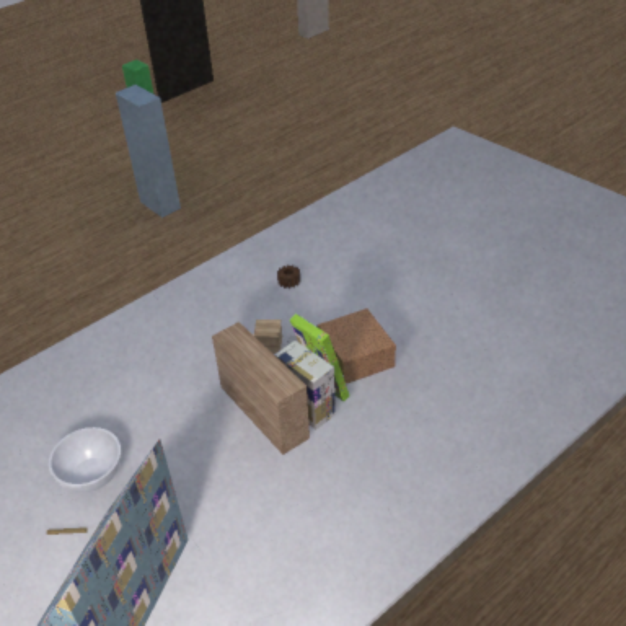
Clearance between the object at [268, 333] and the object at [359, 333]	4.8 centimeters
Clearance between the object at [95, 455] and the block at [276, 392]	14.7 centimeters
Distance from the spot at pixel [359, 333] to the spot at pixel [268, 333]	11.5 centimeters
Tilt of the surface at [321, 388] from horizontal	90 deg
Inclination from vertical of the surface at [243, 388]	0 deg
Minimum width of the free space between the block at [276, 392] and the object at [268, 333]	3.5 centimeters
